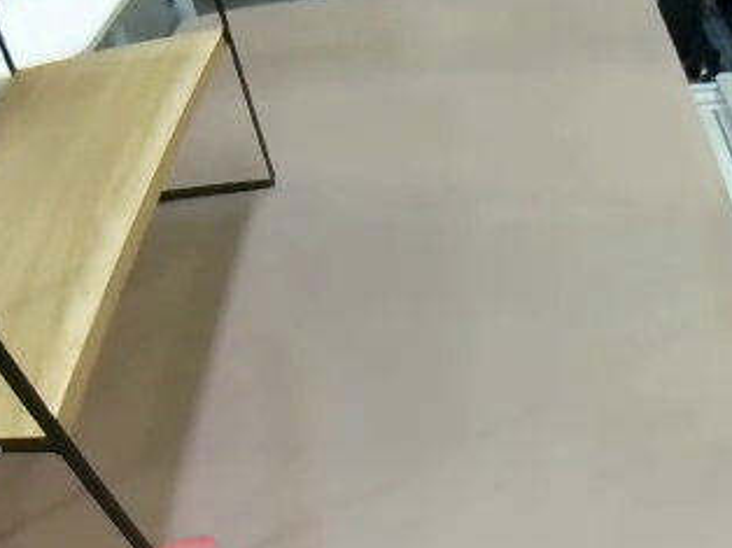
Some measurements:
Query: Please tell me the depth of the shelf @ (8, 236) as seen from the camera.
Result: 506 mm
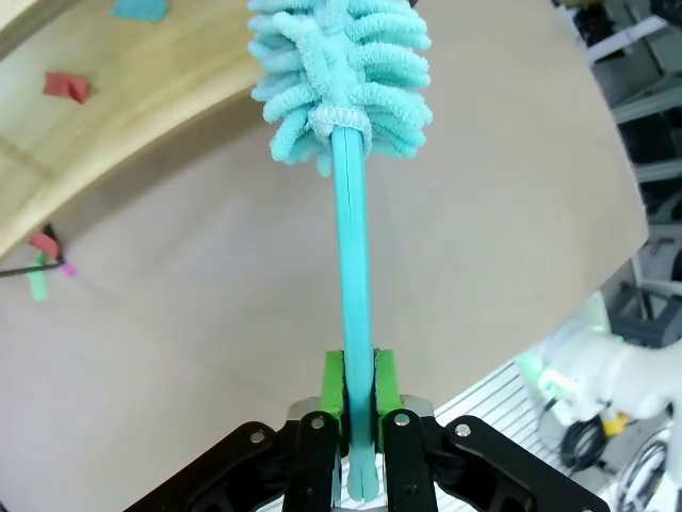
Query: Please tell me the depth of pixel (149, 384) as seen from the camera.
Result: 402 mm
